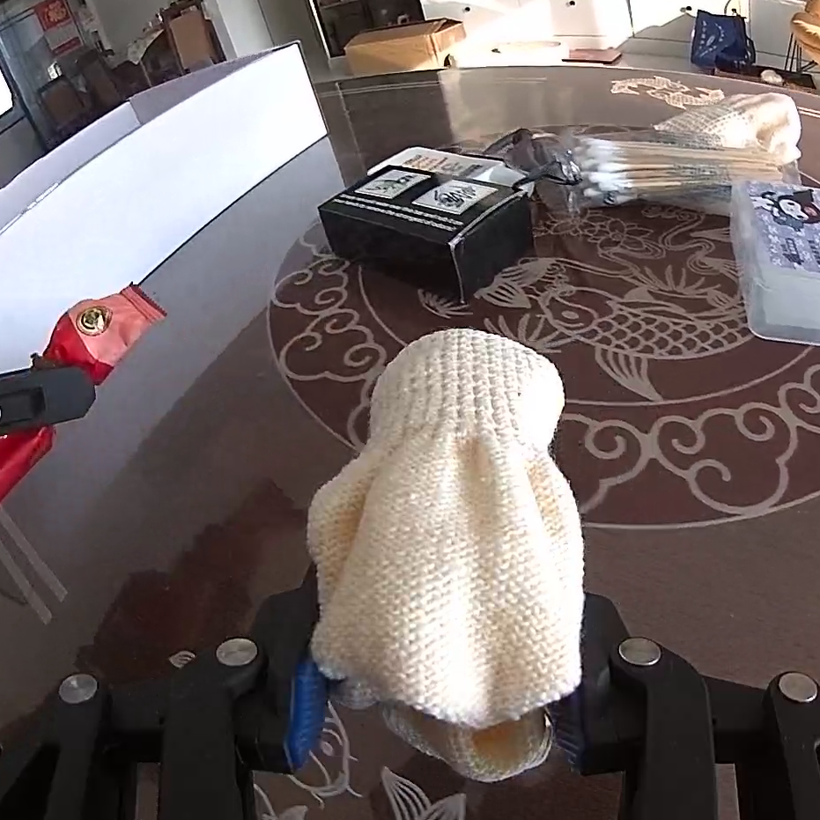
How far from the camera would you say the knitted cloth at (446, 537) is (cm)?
8.0 centimetres.

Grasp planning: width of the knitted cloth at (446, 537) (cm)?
4.6 centimetres.

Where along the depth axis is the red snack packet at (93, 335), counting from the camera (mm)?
173 millimetres.

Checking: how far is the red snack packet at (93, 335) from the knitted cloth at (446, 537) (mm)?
166 millimetres.

